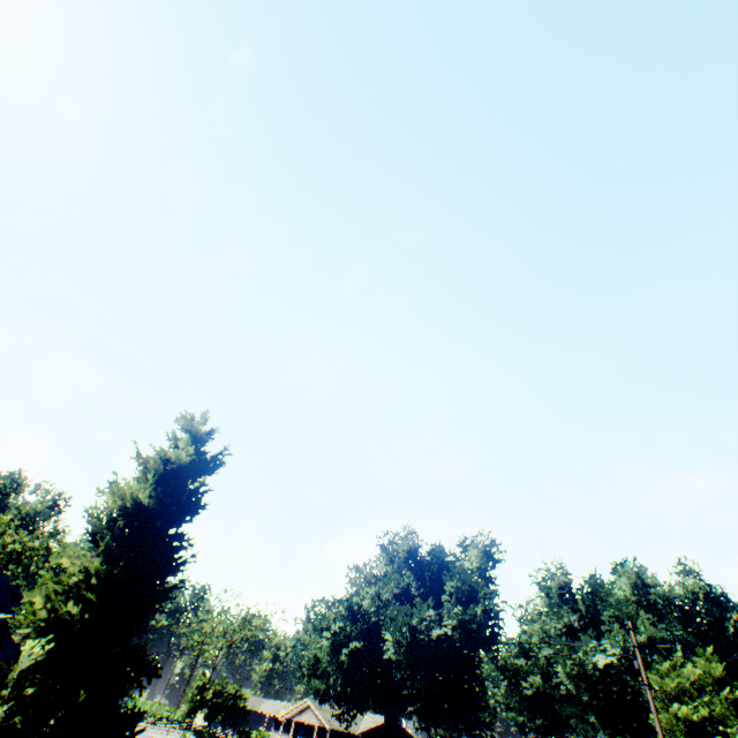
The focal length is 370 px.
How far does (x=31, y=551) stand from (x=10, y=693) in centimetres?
6735

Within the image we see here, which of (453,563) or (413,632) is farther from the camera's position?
(453,563)

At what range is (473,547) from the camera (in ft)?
128

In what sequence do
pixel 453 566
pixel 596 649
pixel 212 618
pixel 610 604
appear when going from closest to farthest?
pixel 453 566 → pixel 596 649 → pixel 610 604 → pixel 212 618

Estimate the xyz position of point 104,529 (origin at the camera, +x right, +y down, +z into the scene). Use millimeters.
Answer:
(-12069, 7336, 16828)

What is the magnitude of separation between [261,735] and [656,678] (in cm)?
5678

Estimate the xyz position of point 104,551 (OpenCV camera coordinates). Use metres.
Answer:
(-11.35, 7.84, 15.83)

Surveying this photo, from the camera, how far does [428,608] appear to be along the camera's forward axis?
125ft

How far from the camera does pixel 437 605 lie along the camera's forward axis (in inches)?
1478

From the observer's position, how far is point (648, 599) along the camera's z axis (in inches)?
1976

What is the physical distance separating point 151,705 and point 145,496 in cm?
8899

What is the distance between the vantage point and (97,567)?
14.6m

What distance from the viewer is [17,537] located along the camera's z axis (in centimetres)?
5528

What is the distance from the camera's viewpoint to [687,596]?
195 ft

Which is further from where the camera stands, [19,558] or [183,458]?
[19,558]

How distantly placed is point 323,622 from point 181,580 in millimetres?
25015

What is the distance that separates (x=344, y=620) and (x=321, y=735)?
28147 mm

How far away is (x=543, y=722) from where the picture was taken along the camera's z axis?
46125mm

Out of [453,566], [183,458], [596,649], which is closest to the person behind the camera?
[183,458]

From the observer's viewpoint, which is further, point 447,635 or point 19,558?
point 19,558

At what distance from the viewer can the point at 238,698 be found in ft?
184

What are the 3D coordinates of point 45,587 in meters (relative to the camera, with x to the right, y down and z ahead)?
(-12.85, 8.68, 14.66)

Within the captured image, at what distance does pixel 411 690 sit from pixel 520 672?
70.5ft
